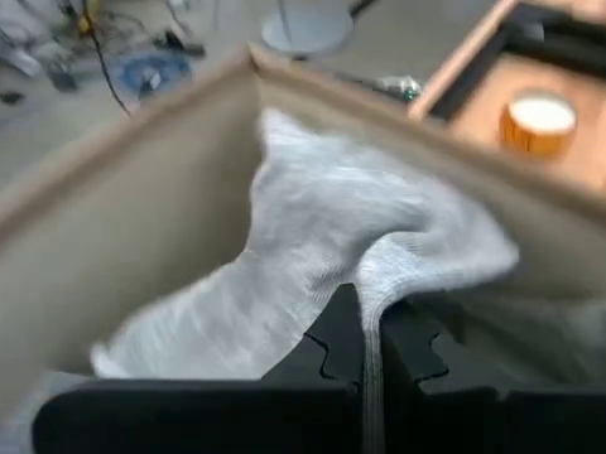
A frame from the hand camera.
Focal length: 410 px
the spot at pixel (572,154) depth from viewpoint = 0.337 metres.
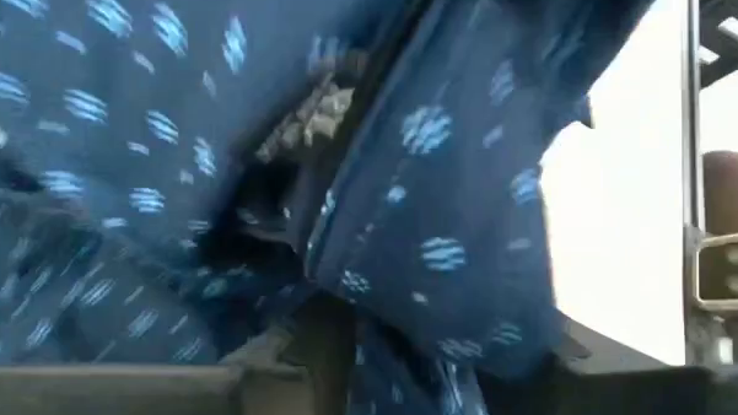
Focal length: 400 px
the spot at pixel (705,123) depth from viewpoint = 0.314 metres.
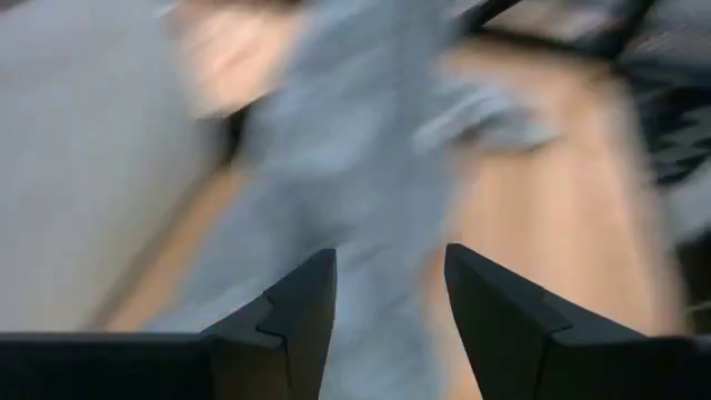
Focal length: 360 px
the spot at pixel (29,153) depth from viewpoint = 0.183 metres.
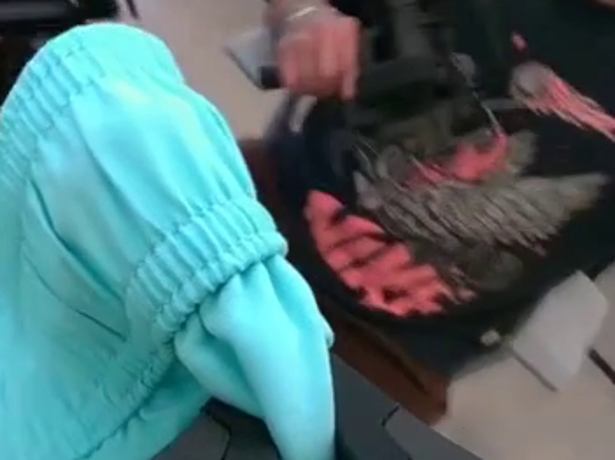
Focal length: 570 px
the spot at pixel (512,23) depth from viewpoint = 0.575 metres.
